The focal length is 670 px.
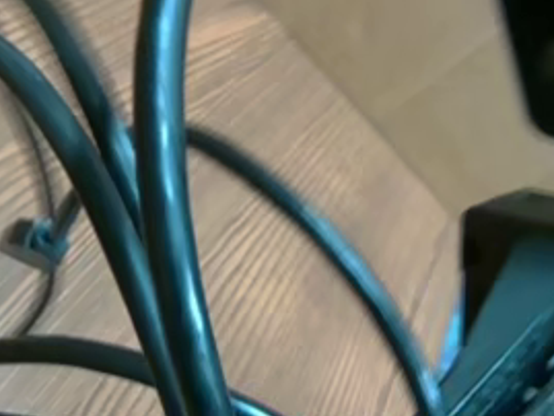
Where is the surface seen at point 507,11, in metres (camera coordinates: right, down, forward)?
(0.047, -0.040, 0.144)

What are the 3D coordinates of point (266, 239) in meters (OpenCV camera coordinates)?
(-0.011, 0.030, 0.619)

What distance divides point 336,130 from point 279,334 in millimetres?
312

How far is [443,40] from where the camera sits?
30.45 inches

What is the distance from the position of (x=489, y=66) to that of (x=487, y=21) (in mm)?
50

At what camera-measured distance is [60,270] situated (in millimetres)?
461

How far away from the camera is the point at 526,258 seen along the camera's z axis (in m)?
0.15

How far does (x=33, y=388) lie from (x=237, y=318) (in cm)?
18.8

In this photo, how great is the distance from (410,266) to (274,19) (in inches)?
13.50

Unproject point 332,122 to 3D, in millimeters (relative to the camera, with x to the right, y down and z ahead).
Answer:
(63, -99, 801)

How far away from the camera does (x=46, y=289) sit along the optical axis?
444 millimetres

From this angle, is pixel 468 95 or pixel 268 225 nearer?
pixel 268 225

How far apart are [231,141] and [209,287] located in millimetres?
175

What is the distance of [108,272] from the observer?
48.5cm

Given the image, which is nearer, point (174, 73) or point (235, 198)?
point (174, 73)

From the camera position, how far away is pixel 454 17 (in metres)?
0.76

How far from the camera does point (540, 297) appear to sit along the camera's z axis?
0.14m

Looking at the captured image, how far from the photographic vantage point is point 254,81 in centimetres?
74.0

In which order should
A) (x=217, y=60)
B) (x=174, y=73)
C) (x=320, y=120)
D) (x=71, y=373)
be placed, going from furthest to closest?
(x=320, y=120) → (x=217, y=60) → (x=71, y=373) → (x=174, y=73)

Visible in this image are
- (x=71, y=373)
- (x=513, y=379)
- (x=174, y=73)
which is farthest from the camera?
(x=71, y=373)

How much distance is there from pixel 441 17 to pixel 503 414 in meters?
0.69

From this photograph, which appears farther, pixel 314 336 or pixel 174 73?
pixel 314 336

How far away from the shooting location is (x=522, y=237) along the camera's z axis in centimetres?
15.9
